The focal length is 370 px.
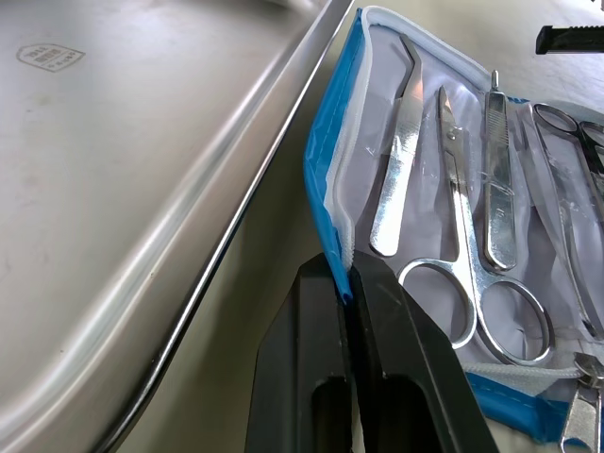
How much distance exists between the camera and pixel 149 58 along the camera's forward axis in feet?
0.523

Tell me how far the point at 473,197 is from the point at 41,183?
5.44 inches

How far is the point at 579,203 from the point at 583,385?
0.239ft

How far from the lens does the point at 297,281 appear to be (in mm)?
75

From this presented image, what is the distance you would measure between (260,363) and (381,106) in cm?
11.6

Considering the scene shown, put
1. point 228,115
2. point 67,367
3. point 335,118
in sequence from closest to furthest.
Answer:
point 67,367 < point 335,118 < point 228,115

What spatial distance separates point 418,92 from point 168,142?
0.104 meters

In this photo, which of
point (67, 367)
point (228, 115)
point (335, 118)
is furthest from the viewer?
point (228, 115)

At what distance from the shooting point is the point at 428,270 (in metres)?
0.108

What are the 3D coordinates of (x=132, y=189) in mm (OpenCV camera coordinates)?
(-53, -11, 114)

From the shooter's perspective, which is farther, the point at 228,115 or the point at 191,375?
the point at 228,115

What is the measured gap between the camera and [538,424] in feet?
0.304

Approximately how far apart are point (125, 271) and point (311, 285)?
5.3 cm

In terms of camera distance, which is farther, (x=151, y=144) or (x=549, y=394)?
(x=151, y=144)

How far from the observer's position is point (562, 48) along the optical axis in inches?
8.28

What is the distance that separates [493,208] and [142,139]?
0.124 meters

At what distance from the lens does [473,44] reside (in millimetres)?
247

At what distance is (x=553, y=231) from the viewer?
12.7 cm

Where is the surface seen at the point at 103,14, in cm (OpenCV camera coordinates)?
(-9.4, -9.9, 17.1)

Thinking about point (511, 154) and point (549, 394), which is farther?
point (511, 154)

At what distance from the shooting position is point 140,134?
13.0 centimetres

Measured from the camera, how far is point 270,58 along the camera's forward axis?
0.177m

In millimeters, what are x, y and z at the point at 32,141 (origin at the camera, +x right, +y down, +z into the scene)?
(-87, -27, 118)
